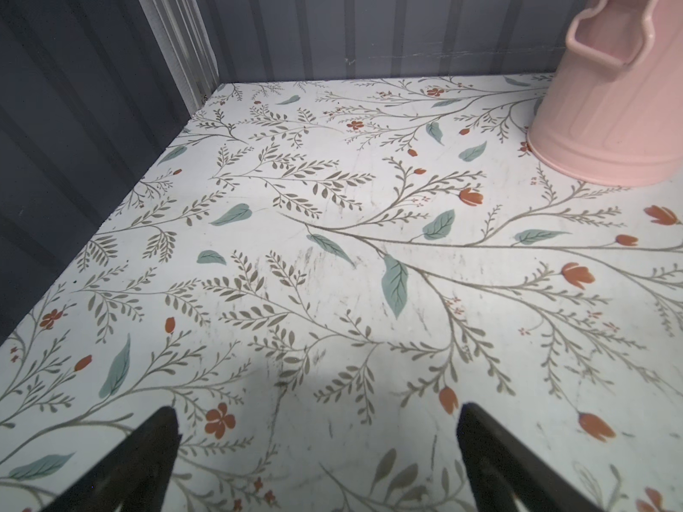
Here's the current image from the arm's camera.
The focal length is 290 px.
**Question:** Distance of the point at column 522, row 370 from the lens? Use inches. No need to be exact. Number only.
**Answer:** 6

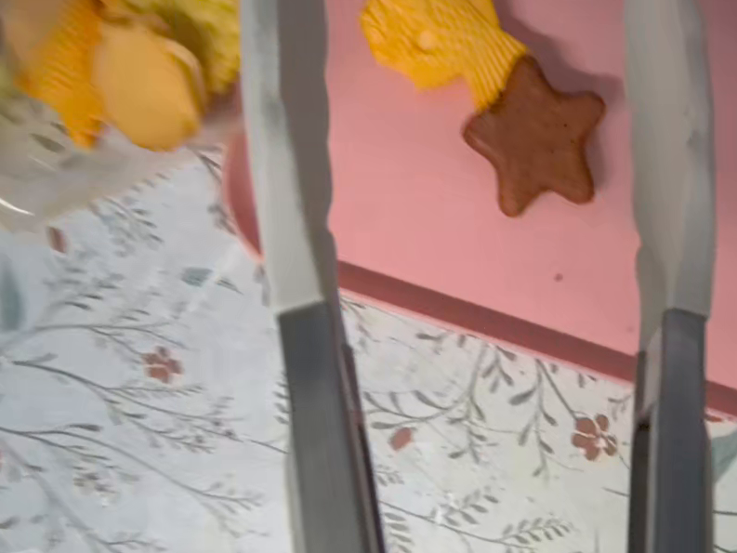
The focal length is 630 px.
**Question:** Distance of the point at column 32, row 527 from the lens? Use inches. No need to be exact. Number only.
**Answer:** 12

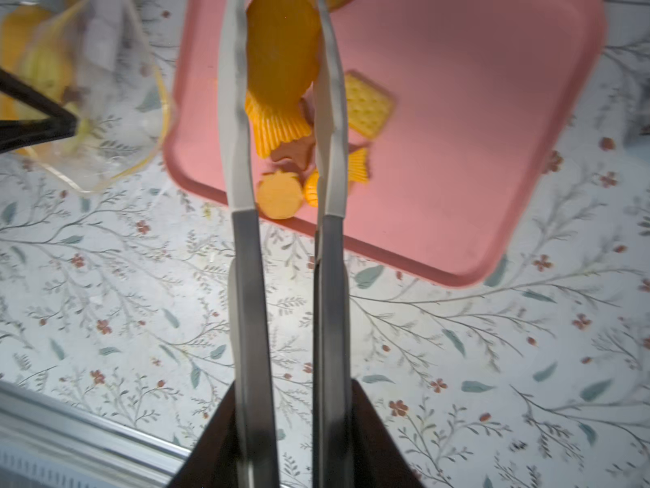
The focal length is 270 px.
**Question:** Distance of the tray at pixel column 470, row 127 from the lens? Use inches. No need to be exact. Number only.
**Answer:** 9

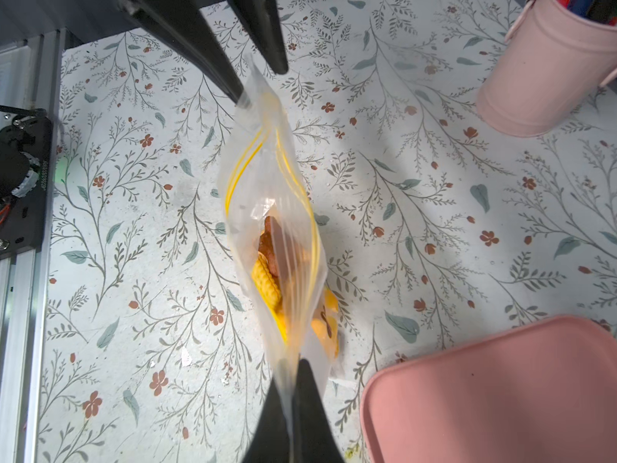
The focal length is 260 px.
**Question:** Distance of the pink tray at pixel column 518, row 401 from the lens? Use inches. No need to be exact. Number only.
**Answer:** 9

